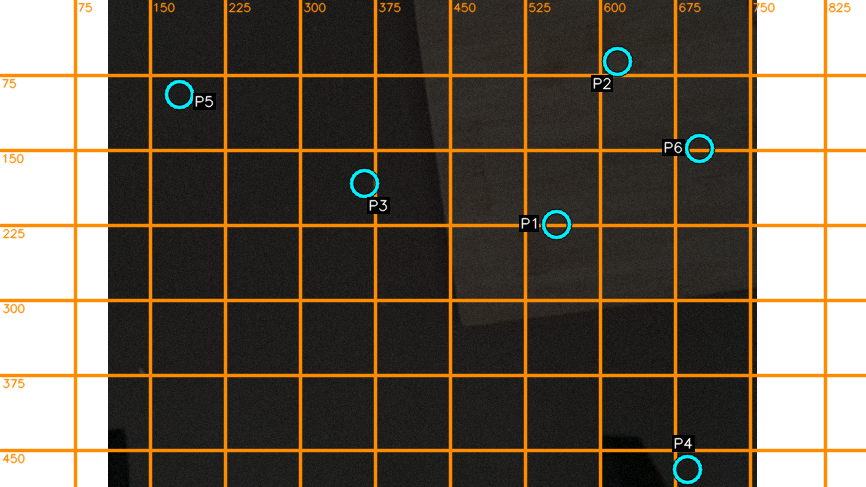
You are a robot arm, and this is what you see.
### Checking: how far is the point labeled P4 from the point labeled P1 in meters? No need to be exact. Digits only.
0.25

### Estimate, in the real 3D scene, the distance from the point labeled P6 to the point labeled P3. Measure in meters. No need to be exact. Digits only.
0.22

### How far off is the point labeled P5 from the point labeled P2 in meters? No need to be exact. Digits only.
0.28

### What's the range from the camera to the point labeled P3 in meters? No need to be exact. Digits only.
0.54

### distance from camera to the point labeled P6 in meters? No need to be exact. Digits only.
0.52

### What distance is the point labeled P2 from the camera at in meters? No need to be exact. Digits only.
0.50

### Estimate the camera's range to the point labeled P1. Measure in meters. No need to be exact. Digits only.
0.54

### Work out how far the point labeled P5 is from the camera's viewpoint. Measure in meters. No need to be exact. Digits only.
0.51

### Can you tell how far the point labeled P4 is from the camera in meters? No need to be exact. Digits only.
0.65

